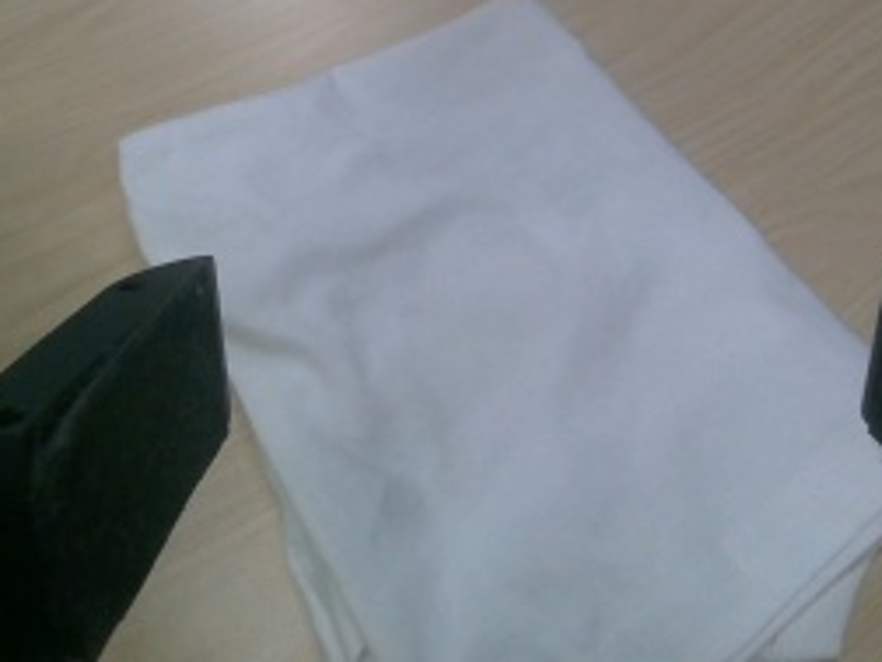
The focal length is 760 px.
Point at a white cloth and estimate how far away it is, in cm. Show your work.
Position in the image: (547, 373)
Edges: (278, 488), (778, 259)
Size in the image = √((778 - 278)² + (488 - 259)²) = 550 px
Physical size ≈ 16.5 cm
Depth = focal length · physical size / size in the image = 760 · 16.5 / 550 = 22.8 cm
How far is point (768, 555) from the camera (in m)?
0.190
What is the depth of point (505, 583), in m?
0.186
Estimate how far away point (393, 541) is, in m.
0.190
